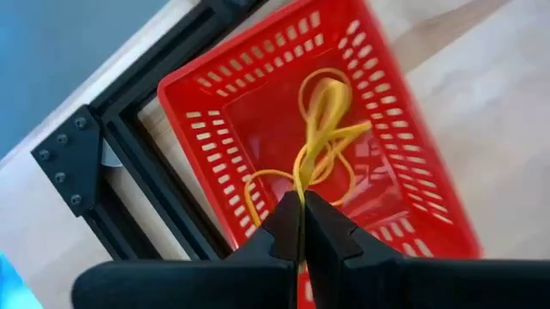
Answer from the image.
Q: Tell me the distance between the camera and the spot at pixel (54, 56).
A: 22.3 cm
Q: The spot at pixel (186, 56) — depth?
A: 18.3 cm
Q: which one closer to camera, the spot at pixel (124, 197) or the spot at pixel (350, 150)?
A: the spot at pixel (350, 150)
